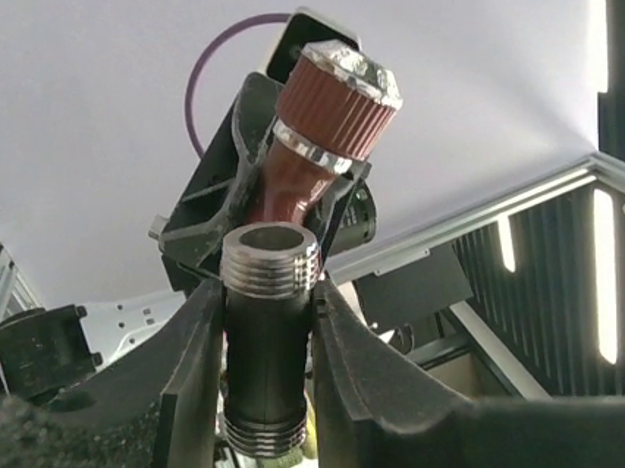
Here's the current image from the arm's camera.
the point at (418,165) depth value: 90.9 cm
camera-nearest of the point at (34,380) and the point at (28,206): The point at (34,380)
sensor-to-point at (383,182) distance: 90.9 cm
